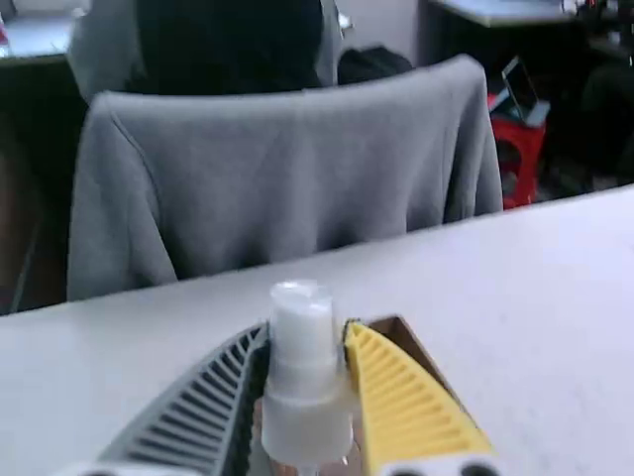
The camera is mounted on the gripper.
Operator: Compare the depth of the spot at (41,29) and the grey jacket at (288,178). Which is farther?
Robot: the spot at (41,29)
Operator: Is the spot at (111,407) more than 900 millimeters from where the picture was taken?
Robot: no
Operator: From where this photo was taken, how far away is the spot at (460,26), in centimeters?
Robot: 208.6 centimeters
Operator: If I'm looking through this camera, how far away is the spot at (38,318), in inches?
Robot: 19.0 inches
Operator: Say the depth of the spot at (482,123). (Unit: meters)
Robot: 0.591 meters
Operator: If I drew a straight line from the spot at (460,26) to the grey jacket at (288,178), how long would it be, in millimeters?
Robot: 1952 millimeters
